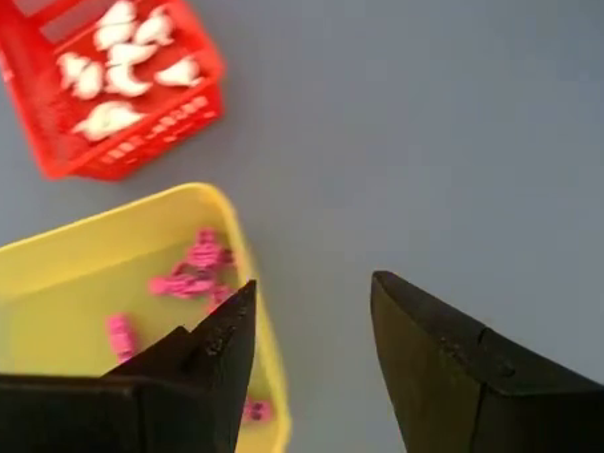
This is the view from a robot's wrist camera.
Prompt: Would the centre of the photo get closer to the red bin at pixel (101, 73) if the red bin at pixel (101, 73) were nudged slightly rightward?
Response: yes

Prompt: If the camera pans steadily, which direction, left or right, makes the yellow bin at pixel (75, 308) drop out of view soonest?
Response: right

